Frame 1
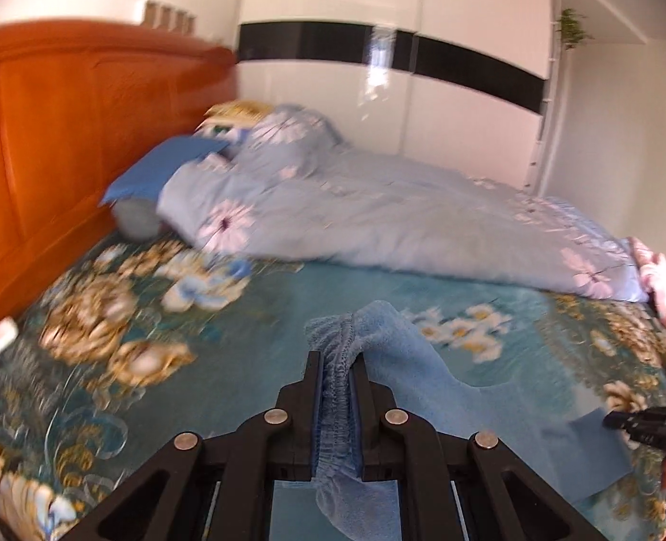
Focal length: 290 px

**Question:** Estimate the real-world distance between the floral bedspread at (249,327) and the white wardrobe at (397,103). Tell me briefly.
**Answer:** roughly 169.3 cm

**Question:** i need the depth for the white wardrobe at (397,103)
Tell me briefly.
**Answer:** Looks like 156.6 cm.

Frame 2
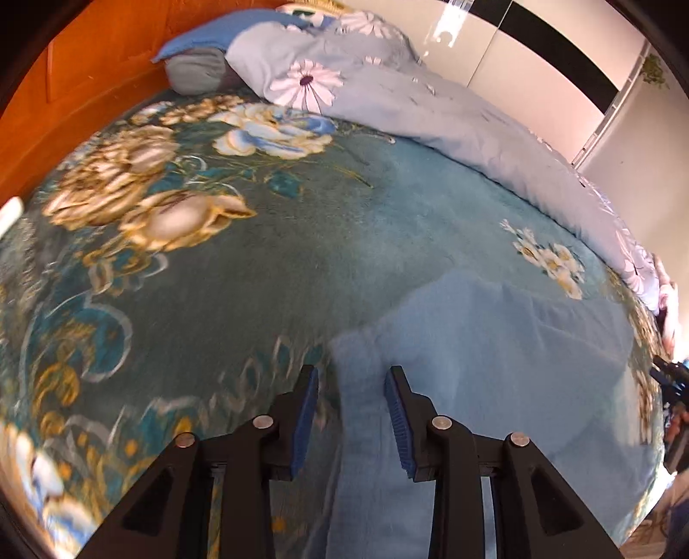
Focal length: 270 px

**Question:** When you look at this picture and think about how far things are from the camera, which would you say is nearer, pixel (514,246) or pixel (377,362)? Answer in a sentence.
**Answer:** Pixel (377,362) is closer to the camera.

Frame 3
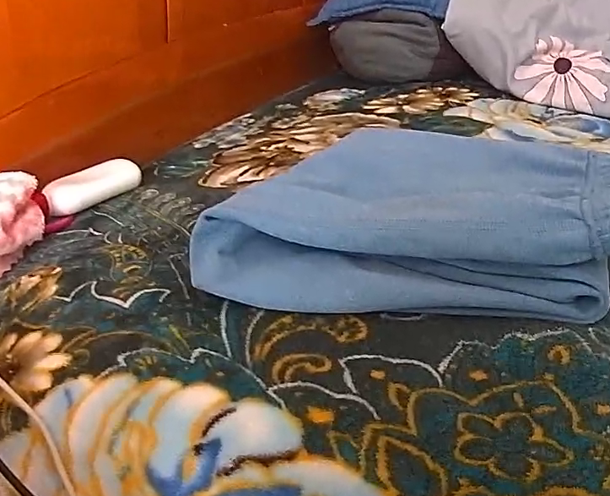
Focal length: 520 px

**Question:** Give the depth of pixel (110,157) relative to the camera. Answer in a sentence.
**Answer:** That's 53.4 cm.

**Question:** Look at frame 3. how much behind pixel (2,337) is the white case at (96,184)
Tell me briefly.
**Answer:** Around 16.9 cm deeper.

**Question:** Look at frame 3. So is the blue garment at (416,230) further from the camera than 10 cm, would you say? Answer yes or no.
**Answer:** Yes.

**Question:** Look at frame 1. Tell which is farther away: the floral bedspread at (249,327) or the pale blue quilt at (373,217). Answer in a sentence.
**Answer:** That would be the pale blue quilt.

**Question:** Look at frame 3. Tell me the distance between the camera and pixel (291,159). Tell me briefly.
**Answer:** 48.2 cm from the camera.

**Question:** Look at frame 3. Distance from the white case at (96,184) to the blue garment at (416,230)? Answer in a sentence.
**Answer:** The distance is about 33.2 cm.

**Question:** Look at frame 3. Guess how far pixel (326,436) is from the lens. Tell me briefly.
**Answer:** Approximately 19.1 cm.

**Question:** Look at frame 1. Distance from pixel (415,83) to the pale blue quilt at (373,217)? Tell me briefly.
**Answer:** 138.7 cm

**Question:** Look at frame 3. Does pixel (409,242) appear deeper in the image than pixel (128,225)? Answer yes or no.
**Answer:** No.

